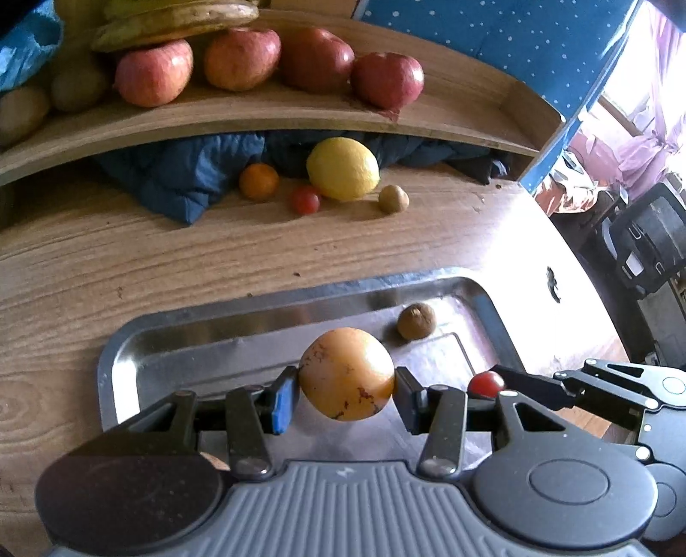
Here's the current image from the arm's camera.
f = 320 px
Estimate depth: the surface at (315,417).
About 18.0 centimetres.
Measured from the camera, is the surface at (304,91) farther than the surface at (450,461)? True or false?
True.
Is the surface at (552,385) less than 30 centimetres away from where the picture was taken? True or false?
True.
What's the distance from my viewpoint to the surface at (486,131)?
About 33.0 centimetres.
